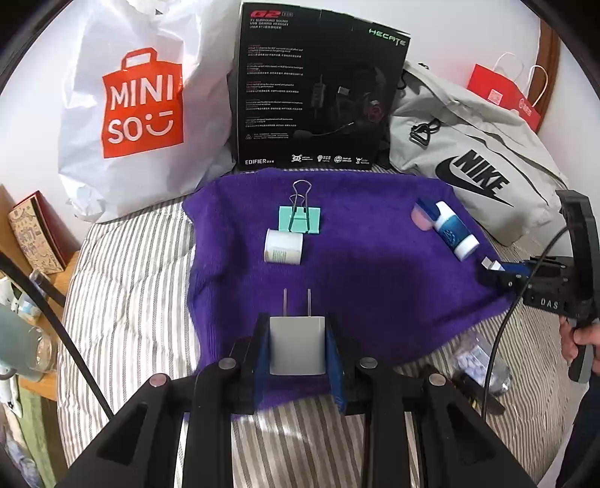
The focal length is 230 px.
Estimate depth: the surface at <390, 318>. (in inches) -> 7.4
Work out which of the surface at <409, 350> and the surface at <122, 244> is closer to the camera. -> surface at <409, 350>
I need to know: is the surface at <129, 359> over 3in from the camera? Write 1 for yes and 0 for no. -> 1
